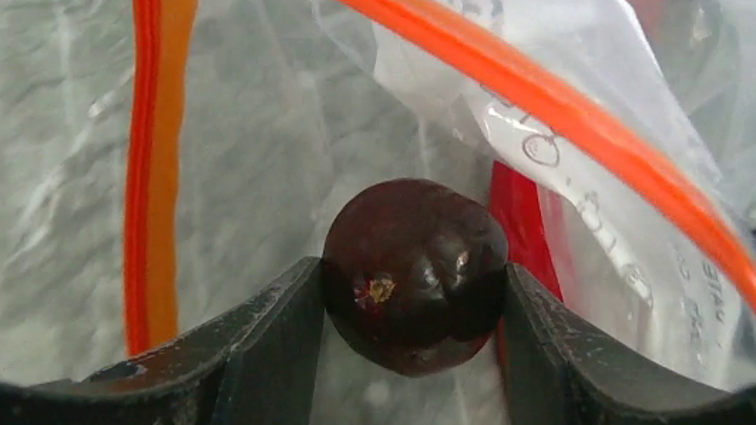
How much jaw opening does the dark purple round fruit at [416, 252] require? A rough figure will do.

About 5 centimeters.

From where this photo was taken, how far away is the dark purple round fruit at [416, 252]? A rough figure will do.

About 13 centimeters.

